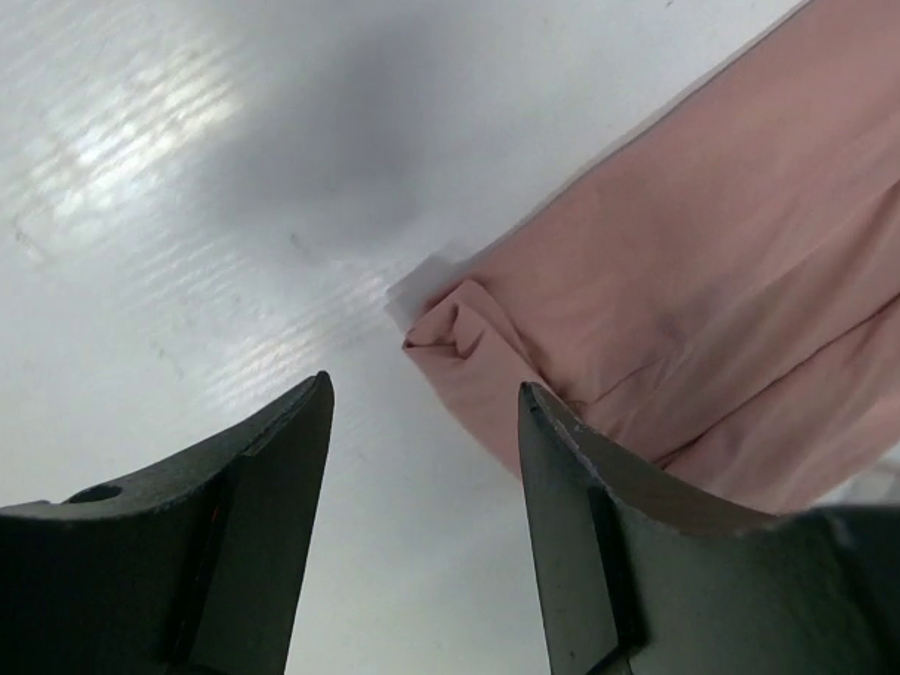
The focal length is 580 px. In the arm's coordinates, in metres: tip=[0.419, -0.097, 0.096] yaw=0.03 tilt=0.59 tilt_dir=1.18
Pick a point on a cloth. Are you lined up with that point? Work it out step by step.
Cloth: at (712, 296)
Going straight down, the gripper lands at: (377, 296)
Gap right in the picture ≈ 0.154 m
Gap up in the picture ≈ -0.010 m
Picture right, in the arm's axes = (cos(yaw), sin(yaw)) = (cos(0.03), sin(0.03)) = (1.000, 0.030)
Picture up, in the arm's axes = (-sin(yaw), cos(yaw)) = (-0.030, 1.000)
Move = gap right × picture right + gap up × picture up = 0.154 × (1.000, 0.030) + (-0.010) × (-0.030, 1.000) = (0.154, -0.005) m
Target = tip + move = (0.419, -0.097) + (0.154, -0.005) = (0.573, -0.102) m
Distance to move = √(0.154² + (-0.005)²) = 0.154 m
Lined up (within 0.02 m)? 0.154 ≥ 0.02, so no
